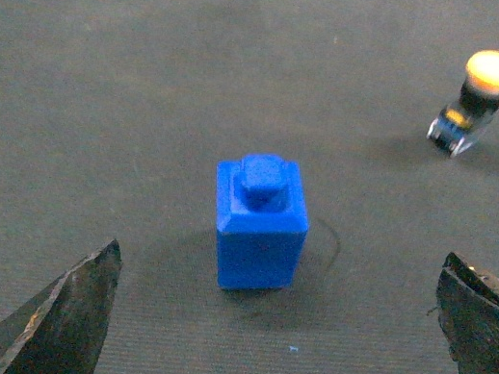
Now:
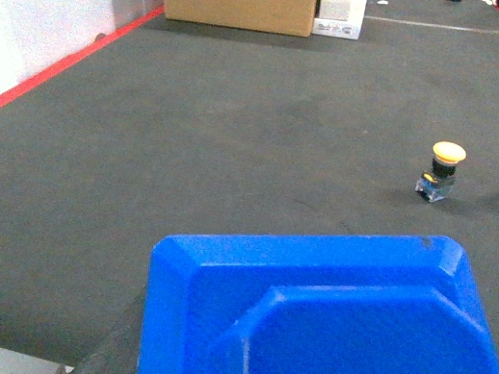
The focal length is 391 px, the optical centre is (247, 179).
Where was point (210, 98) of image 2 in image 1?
[87, 3]
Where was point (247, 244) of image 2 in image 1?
moved
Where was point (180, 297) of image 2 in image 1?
moved
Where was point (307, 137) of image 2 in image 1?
[246, 56]
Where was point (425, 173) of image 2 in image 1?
[449, 109]
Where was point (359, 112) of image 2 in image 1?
[320, 8]
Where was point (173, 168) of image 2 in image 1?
[13, 142]
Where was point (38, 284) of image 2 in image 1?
out of view
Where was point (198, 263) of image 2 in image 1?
moved
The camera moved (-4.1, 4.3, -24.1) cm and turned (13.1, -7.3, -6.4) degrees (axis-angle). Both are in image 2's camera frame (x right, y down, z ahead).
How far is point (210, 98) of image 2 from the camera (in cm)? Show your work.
Match in image 1: (87, 3)
Lens distortion: small
Corrected for the turn = (87, 3) rotated by (-13.1, 7.3, 6.4) degrees = (165, 95)
Disparity in x = 165 - 210 = -45 px
Pixels from centre = 165 - 247 = -82 px
Depth = (focal length · move right - pixels from centre · move ahead) / disparity = (391 · (-4.1) - (-82) · (-24.1)) / (-45) = (-1603.1 - 1976.2) / (-45) = -3579.3 / (-45) = 79.5 cm
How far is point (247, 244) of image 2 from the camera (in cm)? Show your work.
Match in image 1: it moved, so can't triangulate
Depth ≈ 7.2 cm
